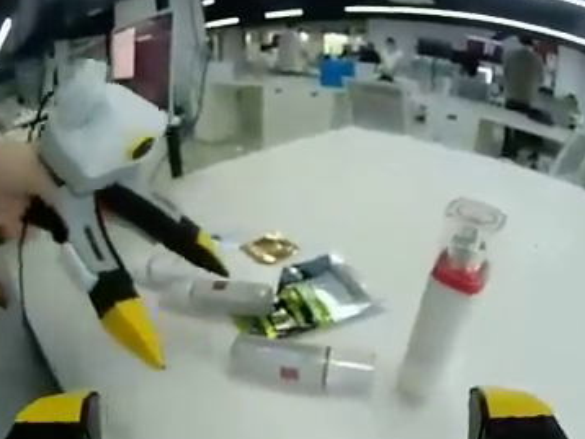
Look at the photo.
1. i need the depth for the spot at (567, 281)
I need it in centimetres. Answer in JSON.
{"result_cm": 39.4}
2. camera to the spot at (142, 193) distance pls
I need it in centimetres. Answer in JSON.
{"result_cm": 26.3}
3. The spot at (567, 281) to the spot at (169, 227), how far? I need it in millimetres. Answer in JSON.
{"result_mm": 537}
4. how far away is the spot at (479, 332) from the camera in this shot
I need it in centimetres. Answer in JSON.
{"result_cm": 32.3}
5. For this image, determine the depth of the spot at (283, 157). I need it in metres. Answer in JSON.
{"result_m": 0.878}
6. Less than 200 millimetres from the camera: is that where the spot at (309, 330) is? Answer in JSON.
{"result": false}
